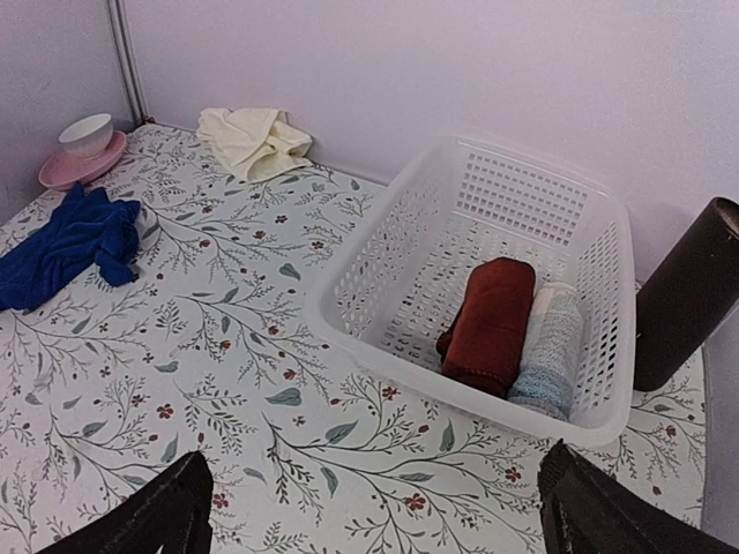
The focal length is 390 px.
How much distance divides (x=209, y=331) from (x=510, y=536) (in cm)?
35.3

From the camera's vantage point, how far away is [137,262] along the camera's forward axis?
455mm

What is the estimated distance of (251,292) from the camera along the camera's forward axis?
432 mm

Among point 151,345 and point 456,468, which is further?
point 151,345

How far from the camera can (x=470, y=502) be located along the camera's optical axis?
0.937ft

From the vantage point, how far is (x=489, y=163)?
1.586ft

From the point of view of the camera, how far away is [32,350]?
0.350 m

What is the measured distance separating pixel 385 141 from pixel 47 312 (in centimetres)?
53.1

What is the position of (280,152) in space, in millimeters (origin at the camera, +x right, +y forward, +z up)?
(-146, 599, 194)

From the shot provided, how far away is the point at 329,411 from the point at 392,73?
42.2cm

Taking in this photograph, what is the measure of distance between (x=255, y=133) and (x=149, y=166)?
216 millimetres

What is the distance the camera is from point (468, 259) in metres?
0.476

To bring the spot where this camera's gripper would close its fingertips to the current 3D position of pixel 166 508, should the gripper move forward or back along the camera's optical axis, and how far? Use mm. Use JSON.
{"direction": "back", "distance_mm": 24}

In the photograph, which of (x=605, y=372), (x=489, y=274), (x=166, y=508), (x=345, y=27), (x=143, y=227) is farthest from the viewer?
(x=143, y=227)

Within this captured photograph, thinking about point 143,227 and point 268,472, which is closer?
point 268,472

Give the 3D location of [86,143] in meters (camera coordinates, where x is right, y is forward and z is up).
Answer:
(-0.544, 0.586, 0.249)

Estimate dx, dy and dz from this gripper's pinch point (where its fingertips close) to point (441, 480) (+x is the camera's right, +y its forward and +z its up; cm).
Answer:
(5.9, 20.7, -12.4)

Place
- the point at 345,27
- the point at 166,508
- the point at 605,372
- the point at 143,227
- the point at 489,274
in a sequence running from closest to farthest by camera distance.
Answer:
the point at 166,508 < the point at 605,372 < the point at 489,274 < the point at 345,27 < the point at 143,227

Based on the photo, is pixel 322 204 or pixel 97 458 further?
pixel 322 204

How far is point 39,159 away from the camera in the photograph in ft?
1.925

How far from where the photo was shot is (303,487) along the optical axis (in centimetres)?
29.1

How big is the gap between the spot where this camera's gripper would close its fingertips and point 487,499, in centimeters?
25.8

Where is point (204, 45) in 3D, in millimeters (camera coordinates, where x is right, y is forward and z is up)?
(-294, 572, 404)

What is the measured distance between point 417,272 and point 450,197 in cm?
13.3

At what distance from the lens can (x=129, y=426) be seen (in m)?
0.310

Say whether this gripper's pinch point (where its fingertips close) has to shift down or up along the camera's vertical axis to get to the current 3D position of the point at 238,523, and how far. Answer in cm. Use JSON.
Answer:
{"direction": "down", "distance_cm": 15.2}

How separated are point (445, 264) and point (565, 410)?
0.233m
